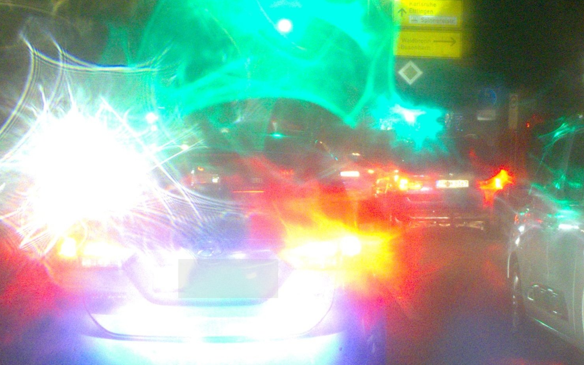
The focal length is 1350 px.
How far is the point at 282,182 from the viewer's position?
6.27m

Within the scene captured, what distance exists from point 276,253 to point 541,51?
34.1m

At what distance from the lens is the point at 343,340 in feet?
20.2

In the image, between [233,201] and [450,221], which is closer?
[233,201]

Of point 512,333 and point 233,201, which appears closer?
point 233,201

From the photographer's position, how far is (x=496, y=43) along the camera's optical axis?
3928cm

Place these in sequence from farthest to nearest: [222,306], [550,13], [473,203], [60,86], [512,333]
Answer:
1. [550,13]
2. [473,203]
3. [60,86]
4. [512,333]
5. [222,306]

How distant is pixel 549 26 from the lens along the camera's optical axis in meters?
42.7

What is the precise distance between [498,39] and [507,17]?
4054 millimetres

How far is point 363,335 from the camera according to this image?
20.3 feet

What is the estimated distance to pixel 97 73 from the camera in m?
17.2

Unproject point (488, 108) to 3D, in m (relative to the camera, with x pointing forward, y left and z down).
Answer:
(39.44, -5.76, -2.14)

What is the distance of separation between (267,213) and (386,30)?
123 ft

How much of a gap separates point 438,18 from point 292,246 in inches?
1486

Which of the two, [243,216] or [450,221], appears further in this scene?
[450,221]

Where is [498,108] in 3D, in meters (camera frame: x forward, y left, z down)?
(39.40, -6.04, -2.17)

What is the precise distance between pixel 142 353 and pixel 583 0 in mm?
38316

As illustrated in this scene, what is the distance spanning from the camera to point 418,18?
43172 millimetres

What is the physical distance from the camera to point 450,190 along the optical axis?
21.0 metres

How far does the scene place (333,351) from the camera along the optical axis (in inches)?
241

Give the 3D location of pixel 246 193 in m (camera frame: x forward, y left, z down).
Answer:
(6.13, 0.20, 0.05)

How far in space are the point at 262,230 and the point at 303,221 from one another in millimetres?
194

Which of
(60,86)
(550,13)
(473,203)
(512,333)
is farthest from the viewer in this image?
(550,13)
